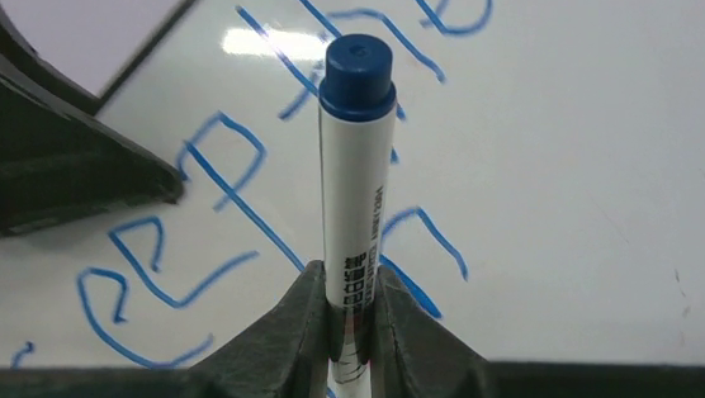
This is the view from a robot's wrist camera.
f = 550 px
Can you tell how far the white blue-capped marker pen near (354,171) is from the camera? Tell me briefly. Approximately 84 millimetres.
At what distance from the camera does the surface at (656,189) appear? Tell me briefly. Roughly 240 millimetres.
Depth to the surface at (312,349), please. Tell me briefly. I'd say 92 millimetres.
does the surface at (79,52) exceed 400 millimetres in distance from the camera
Answer yes or no. no
